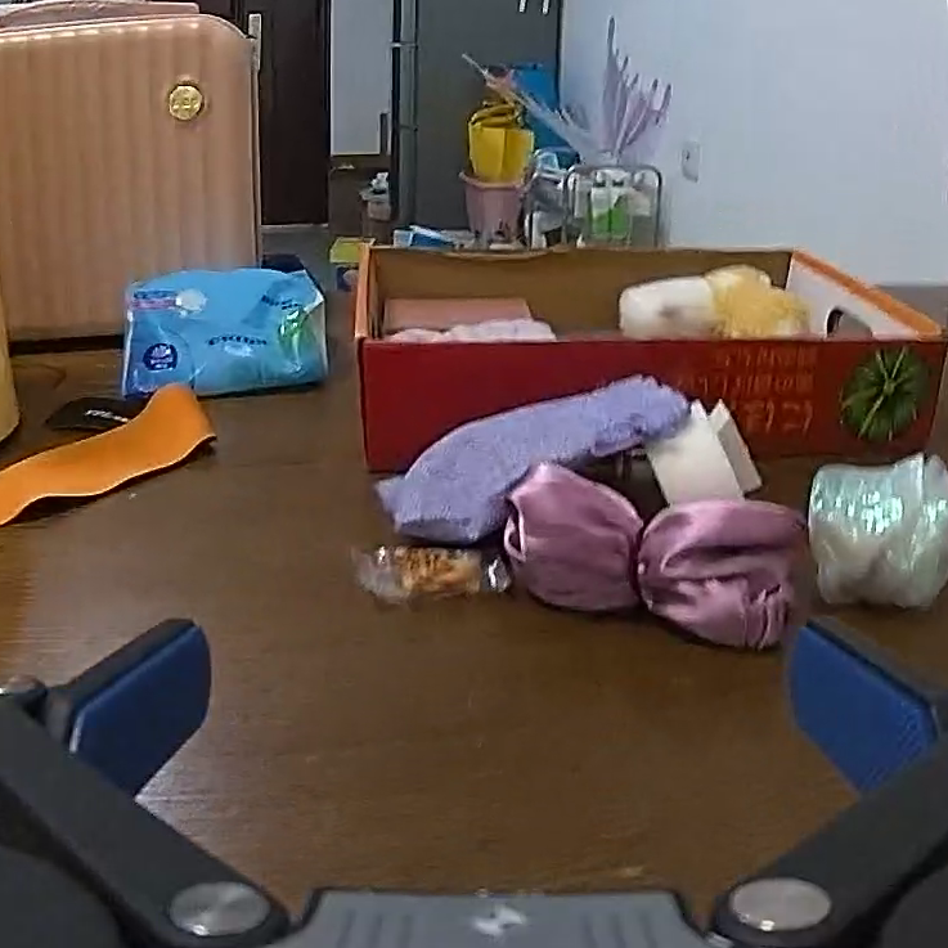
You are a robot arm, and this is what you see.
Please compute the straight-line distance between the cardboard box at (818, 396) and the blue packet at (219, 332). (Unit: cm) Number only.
35.4

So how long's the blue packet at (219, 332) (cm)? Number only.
12.4

